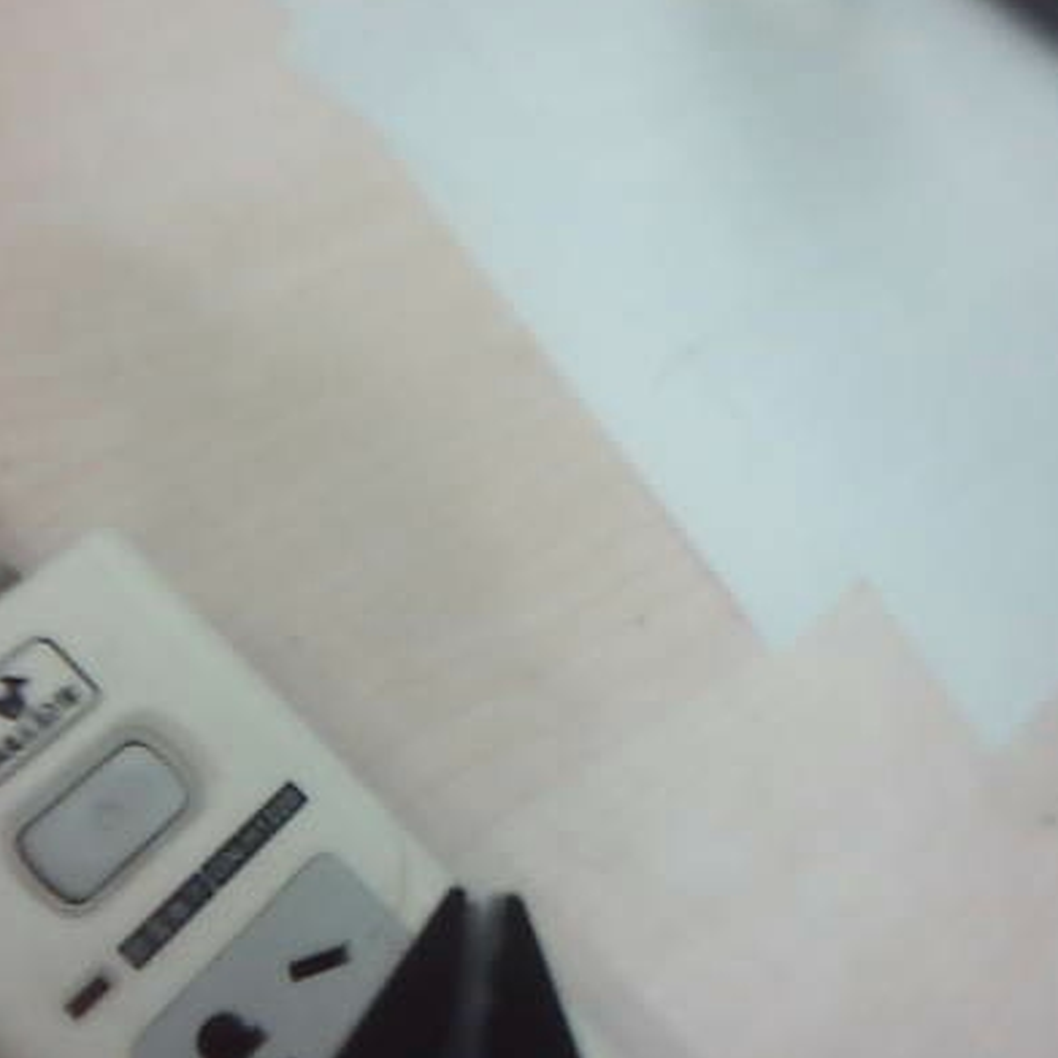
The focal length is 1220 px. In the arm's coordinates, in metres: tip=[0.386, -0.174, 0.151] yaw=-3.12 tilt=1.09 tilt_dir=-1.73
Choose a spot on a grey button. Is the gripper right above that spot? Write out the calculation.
Grey button: pixel (77, 845)
Spot straight below the gripper: (318, 1019)
Gap right in the image ~ -0.034 m
Gap up in the image ~ 0.018 m
Image right, in the arm's axes = (cos(yaw), sin(yaw)) = (cos(-3.12), sin(-3.12)) = (-1.000, -0.022)
Image up, in the arm's axes = (-sin(yaw), cos(yaw)) = (0.022, -1.000)
Move = gap right * image right + gap up * image up = -0.034 * (-1.000, -0.022) + 0.018 * (0.022, -1.000) = (0.034, -0.017) m
Target = tip + move = (0.386, -0.174) + (0.034, -0.017) = (0.420, -0.191) m
Distance to move = sqrt(0.034**2 + (-0.017)**2) = 0.038 m
Lined up (within 0.02 m)? 0.038 >= 0.02, so no
